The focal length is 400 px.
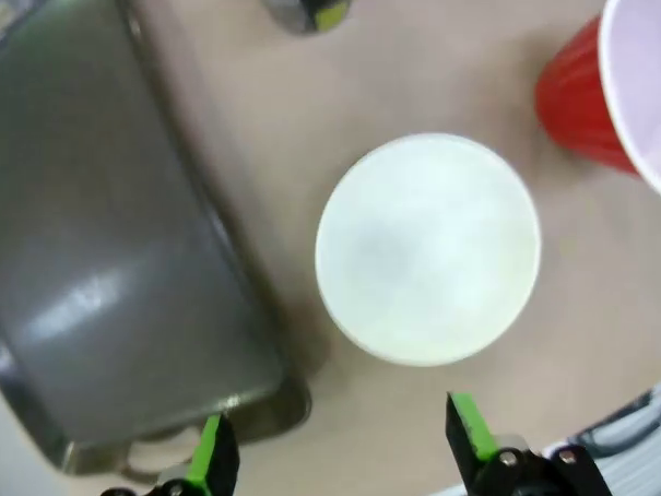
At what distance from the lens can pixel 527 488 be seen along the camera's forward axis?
8.4cm

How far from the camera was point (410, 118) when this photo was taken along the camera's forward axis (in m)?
0.225

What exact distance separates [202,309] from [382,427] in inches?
6.13

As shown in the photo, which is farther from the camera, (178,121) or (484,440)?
(178,121)

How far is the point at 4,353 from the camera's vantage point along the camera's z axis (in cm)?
23.7

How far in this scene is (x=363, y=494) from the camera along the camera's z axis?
28.4 cm

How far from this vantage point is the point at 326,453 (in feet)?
0.896

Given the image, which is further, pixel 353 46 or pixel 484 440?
pixel 353 46

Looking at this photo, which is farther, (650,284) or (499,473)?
(650,284)

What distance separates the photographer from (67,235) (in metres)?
0.222

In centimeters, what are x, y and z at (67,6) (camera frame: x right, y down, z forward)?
(-17.3, -16.5, 18.7)

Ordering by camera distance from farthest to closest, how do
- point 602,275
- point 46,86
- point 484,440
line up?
point 602,275 → point 46,86 → point 484,440

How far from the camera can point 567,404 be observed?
28.2 cm

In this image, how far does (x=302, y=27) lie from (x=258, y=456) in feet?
0.964

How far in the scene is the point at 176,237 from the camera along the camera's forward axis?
0.752 feet

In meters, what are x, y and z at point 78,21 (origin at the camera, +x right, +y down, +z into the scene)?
(-0.163, -0.151, 0.191)

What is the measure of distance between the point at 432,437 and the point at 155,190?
26.5 centimetres

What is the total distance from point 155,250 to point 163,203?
0.030 m

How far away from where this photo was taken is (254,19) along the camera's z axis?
20.6 centimetres

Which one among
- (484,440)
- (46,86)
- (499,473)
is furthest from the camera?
(46,86)

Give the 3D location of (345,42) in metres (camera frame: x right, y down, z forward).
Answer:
(0.010, -0.122, 0.213)

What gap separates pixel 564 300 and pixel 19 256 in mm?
401

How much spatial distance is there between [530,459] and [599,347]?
0.803ft
